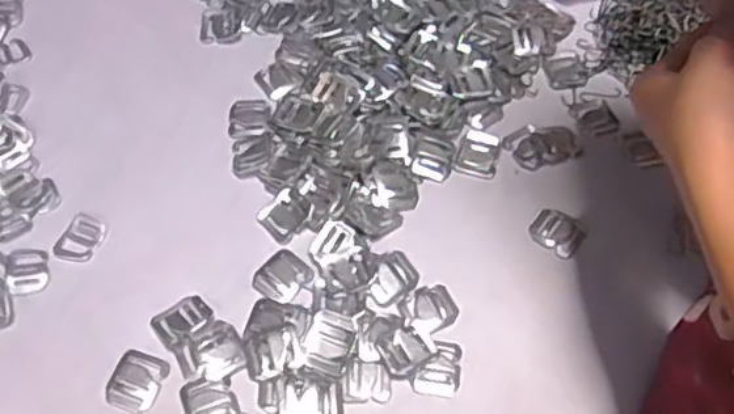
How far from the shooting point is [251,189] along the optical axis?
1.792 feet

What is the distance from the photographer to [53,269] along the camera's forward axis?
0.509m

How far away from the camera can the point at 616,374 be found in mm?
476

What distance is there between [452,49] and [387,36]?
0.053 metres

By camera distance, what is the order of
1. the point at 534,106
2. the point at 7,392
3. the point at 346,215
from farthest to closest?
the point at 534,106, the point at 346,215, the point at 7,392

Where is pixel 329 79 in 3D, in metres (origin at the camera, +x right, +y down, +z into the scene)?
(-0.028, -0.096, 0.579)

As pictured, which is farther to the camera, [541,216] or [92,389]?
[541,216]

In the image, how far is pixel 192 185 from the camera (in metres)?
0.548

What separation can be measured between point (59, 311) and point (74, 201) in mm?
83

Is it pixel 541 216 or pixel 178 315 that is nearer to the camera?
pixel 178 315

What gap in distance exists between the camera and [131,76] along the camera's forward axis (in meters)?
0.602

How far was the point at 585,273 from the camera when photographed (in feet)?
1.703

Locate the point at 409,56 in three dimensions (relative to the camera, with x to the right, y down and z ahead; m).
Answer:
(0.033, -0.118, 0.606)

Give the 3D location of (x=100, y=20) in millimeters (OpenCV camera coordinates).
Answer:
(-218, -152, 631)

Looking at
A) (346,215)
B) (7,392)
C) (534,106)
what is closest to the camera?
(7,392)

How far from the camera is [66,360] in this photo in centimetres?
47.4

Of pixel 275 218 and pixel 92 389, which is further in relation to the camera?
pixel 275 218

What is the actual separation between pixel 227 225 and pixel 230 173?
1.75 inches

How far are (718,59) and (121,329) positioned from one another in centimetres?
37.1

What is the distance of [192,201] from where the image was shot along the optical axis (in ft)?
1.773

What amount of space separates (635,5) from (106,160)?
447 mm

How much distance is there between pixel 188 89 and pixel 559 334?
32.7cm

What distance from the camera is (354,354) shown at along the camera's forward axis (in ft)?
1.560
